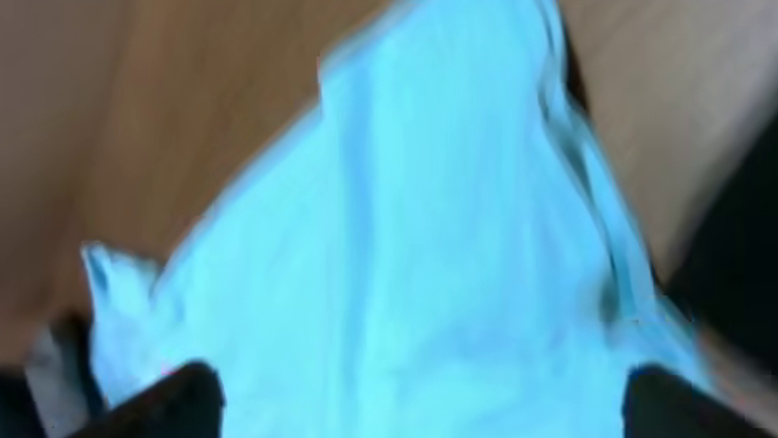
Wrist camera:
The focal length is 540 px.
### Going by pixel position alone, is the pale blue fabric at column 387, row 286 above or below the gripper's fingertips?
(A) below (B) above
(B) above

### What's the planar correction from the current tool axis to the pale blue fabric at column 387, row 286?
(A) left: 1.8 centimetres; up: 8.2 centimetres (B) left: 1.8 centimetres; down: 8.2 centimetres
(B) left: 1.8 centimetres; down: 8.2 centimetres

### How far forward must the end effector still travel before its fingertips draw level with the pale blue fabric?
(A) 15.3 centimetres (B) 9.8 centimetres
(A) 15.3 centimetres

